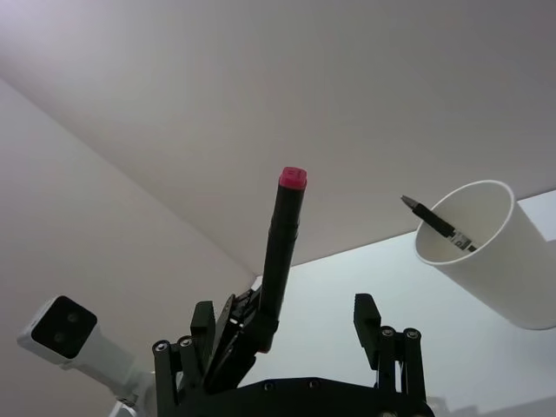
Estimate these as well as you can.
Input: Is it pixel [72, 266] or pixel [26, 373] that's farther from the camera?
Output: Pixel [72, 266]
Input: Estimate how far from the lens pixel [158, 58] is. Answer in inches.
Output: 20.0 inches
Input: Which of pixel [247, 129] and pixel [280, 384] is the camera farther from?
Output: Pixel [247, 129]
